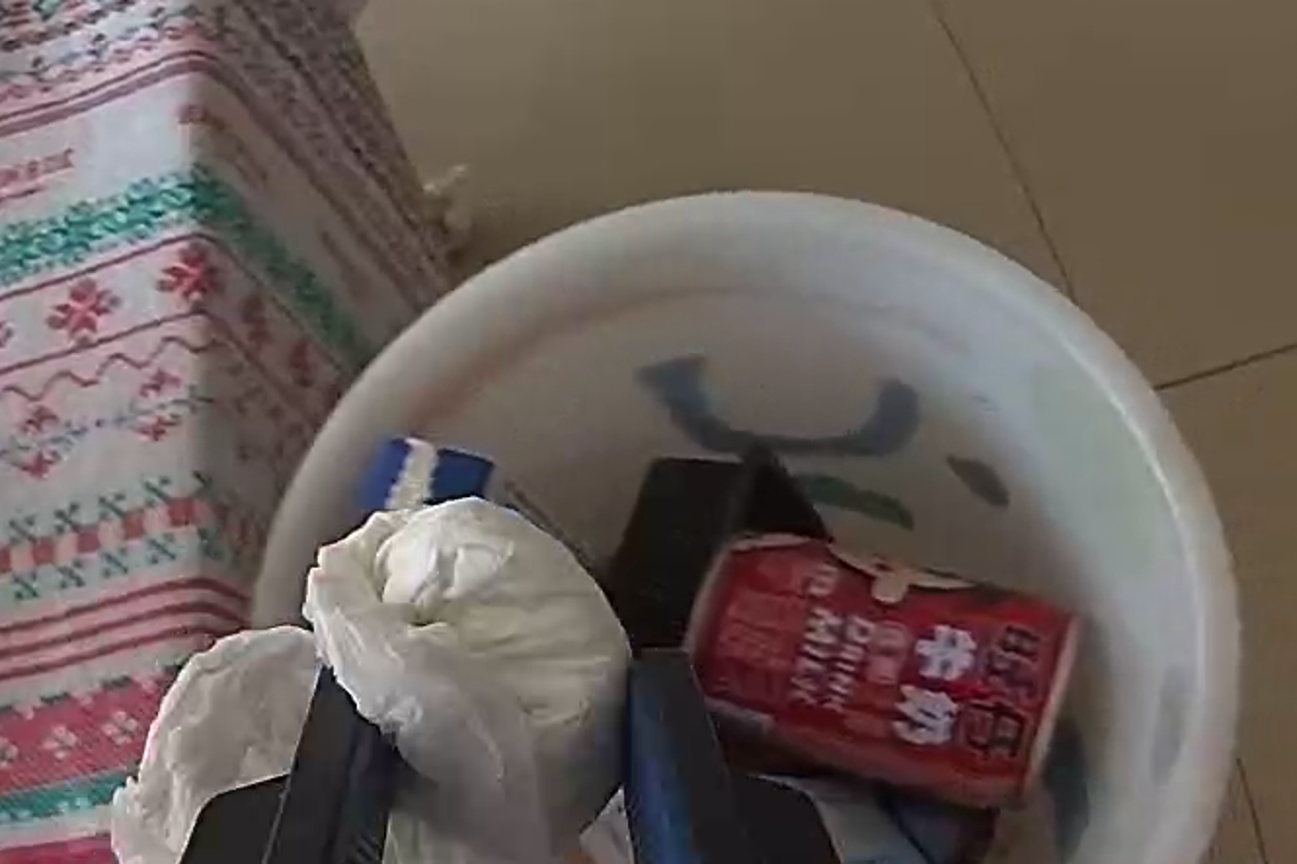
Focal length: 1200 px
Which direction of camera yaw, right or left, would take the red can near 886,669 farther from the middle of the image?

left

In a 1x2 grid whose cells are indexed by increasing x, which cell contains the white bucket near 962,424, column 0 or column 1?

column 1

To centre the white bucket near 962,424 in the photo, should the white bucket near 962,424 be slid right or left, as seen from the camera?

left

